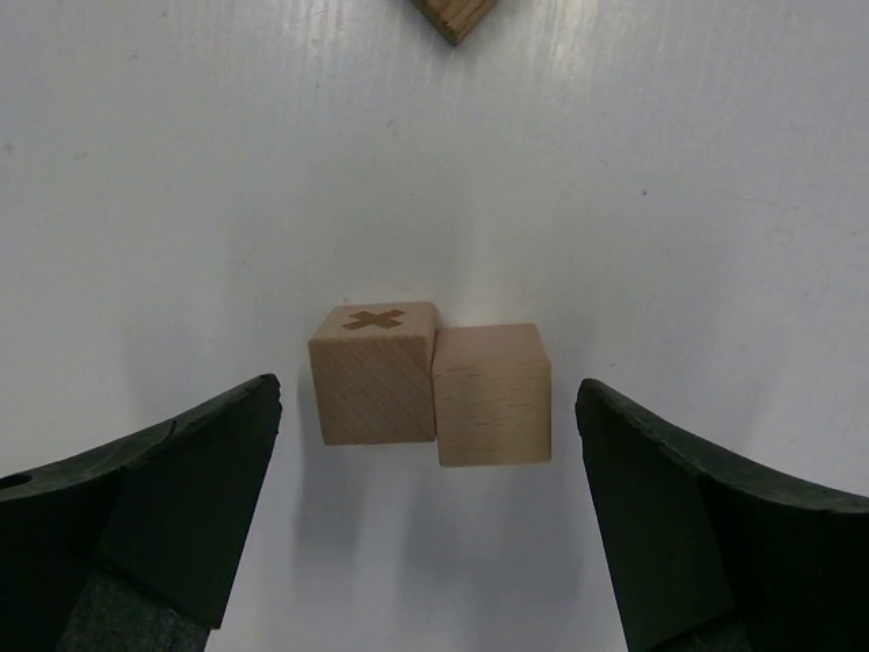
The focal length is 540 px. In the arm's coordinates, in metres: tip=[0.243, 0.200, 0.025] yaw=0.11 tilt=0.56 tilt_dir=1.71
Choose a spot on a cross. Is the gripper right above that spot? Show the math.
Cross: pixel (374, 374)
Where the gripper would land: (426, 389)
Error right in the image: about -0.012 m
Error up in the image: about 0.010 m
Image right, in the arm's axes = (cos(yaw), sin(yaw)) = (cos(0.11), sin(0.11)) = (0.994, 0.110)
Image up, in the arm's axes = (-sin(yaw), cos(yaw)) = (-0.110, 0.994)
Move = error right * image right + error up * image up = -0.012 * (0.994, 0.110) + 0.010 * (-0.110, 0.994) = (-0.013, 0.009) m
Goal = tip + move = (0.243, 0.200) + (-0.013, 0.009) = (0.230, 0.209) m
Distance to move = sqrt((-0.013)^2 + 0.009^2) = 0.016 m
Lined up (within 0.02 m)? 0.016 < 0.02, so yes
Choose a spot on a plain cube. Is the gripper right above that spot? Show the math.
Plain cube: pixel (493, 394)
Where the gripper would land: (426, 389)
Error right in the image: about 0.018 m
Error up in the image: about 0.005 m
Image right, in the arm's axes = (cos(yaw), sin(yaw)) = (cos(0.11), sin(0.11)) = (0.994, 0.110)
Image up, in the arm's axes = (-sin(yaw), cos(yaw)) = (-0.110, 0.994)
Move = error right * image right + error up * image up = 0.018 * (0.994, 0.110) + 0.005 * (-0.110, 0.994) = (0.017, 0.007) m
Goal = tip + move = (0.243, 0.200) + (0.017, 0.007) = (0.260, 0.207) m
Distance to move = sqrt(0.017^2 + 0.007^2) = 0.018 m
Lined up (within 0.02 m)? 0.018 < 0.02, so yes
